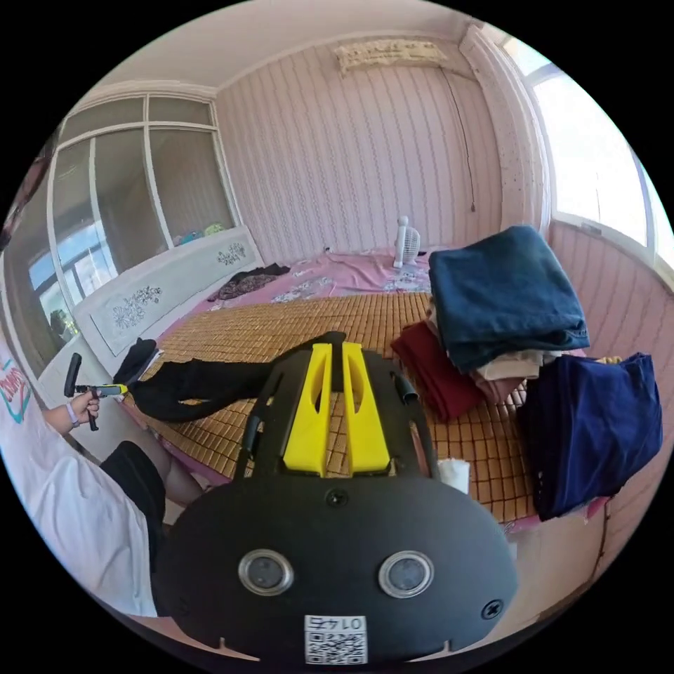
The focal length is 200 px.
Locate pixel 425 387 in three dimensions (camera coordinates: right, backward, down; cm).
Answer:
(19.4, -41.1, 9.8)

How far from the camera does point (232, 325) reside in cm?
102.9

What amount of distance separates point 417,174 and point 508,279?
1917mm

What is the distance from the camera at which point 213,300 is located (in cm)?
159.3

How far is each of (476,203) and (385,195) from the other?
957 millimetres

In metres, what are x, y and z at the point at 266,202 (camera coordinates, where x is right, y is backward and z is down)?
(-0.872, -1.908, -1.680)

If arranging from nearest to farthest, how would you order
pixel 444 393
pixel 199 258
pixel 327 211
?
1. pixel 444 393
2. pixel 199 258
3. pixel 327 211

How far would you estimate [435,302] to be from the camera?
0.388 metres

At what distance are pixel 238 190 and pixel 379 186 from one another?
171.6 cm

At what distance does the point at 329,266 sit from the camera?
1647 mm

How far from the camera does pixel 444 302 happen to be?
1.155ft

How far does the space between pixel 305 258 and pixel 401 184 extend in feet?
4.370

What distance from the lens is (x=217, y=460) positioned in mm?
389

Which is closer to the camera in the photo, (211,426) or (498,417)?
(498,417)

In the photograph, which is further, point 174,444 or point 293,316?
point 293,316

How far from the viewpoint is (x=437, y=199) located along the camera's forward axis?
1.511 m

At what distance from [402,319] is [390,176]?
1729 millimetres

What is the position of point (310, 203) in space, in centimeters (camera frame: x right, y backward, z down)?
(-31.8, -184.8, -154.9)

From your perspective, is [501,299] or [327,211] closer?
[501,299]

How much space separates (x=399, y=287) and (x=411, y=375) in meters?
0.693

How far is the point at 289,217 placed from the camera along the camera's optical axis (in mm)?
2001

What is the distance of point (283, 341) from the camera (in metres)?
0.794

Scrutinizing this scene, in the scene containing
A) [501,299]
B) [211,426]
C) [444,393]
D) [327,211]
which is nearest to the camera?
[501,299]
